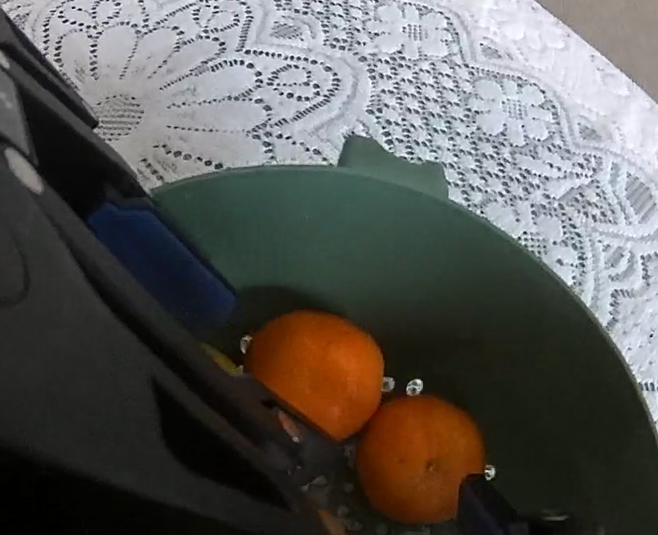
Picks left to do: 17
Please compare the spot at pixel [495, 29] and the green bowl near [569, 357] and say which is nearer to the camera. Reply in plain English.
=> The green bowl near [569, 357], by the look of it.
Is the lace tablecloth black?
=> No, it's white.
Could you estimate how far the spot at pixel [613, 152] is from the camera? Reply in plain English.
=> The camera is 31.2 centimetres from the spot at pixel [613, 152].
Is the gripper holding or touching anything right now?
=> It's reaching down by the round fruits, but I can't tell from this view whether it's gripping or touching one.
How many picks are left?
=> There are 17 picks left.
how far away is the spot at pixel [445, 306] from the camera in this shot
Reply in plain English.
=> About 18.4 centimetres.
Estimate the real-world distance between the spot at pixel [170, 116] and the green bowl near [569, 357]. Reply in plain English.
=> About 20.6 centimetres, straight-line.
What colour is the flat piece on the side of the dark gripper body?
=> The flat piece is blue.
